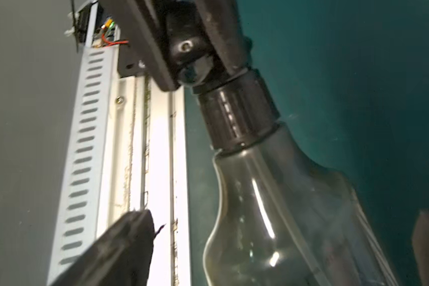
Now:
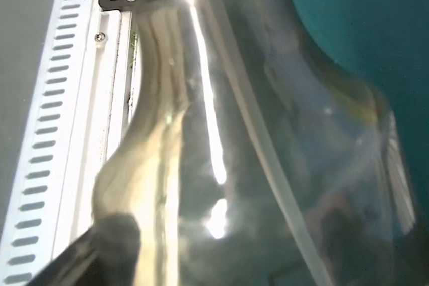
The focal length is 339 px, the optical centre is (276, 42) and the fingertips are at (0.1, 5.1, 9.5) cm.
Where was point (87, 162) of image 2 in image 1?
[114, 204]
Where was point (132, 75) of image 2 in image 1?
[147, 130]
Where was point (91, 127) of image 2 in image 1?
[117, 175]
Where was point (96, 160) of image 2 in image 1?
[122, 202]
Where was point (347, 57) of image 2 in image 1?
[323, 101]
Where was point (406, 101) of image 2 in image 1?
[371, 132]
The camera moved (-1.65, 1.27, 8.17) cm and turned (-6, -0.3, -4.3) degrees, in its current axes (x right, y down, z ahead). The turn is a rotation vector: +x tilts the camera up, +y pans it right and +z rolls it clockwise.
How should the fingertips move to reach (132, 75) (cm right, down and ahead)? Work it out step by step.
Match in image 1: (147, 130)
Lens distortion: small
With the camera's turn undone = (147, 130) rotated by (6, 0.3, 4.3) degrees = (147, 83)
Disparity in x = 147 - 132 = 15 px
Pixels from centre = 147 - 276 = -129 px
Depth = (focal length × move right - pixels from centre × move ahead) / disparity = (339 × (-1.65) - (-129) × 8.17) / 15 = (-559.35 - (-1053.93)) / 15 = 494.58 / 15 = 33.0 cm
Right of the camera = (x - centre x) × depth / focal length = (132 - 276) × 33.0 / 339 = -14.0 cm
Down from the camera = (y - centre y) × depth / focal length = (75 - 42) × 33.0 / 339 = 3.2 cm
Offset = (right, down, depth) - fingertips = (-14.0, 3.2, 33.0) - (0.1, 5.1, 9.5) = (-14.1, -1.9, 23.5) cm
Between the fingers? no
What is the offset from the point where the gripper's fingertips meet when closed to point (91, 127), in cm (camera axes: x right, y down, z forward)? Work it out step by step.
Match in image 1: (117, 175)
Lens distortion: small
With the camera's turn undone = (117, 175) rotated by (6, 0.3, 4.3) degrees = (116, 124)
Disparity in x = 116 - 91 = 25 px
Pixels from centre = 116 - 276 = -160 px
Depth = (focal length × move right - pixels from centre × move ahead) / disparity = (339 × (-1.65) - (-160) × 8.17) / 25 = (-559.35 - (-1307.2)) / 25 = 747.85 / 25 = 29.9 cm
Right of the camera ≈ -16.3 cm
Down from the camera ≈ 7.1 cm
Offset = (right, down, depth) - fingertips = (-16.3, 7.1, 29.9) - (0.1, 5.1, 9.5) = (-16.4, 2.0, 20.4) cm
Between the fingers? no
